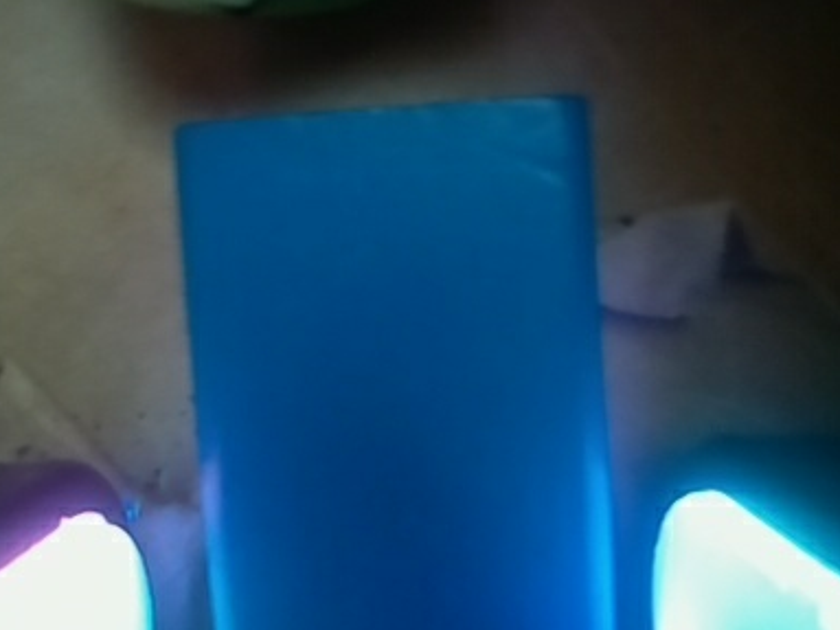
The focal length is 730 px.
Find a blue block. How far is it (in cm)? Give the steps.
Location: (393, 304)
Opposite edges: (202, 459), (607, 431)
Span in the image = sqrt((607 - 202)^2 + (459 - 431)^2) = 406 px
Real span ≈ 3.1 cm
Distance = focal length * real span / span in the image = 730 * 3.1 / 406 = 5.6 cm
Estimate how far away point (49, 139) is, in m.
0.077
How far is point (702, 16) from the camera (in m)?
0.073
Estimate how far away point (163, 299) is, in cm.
7.7
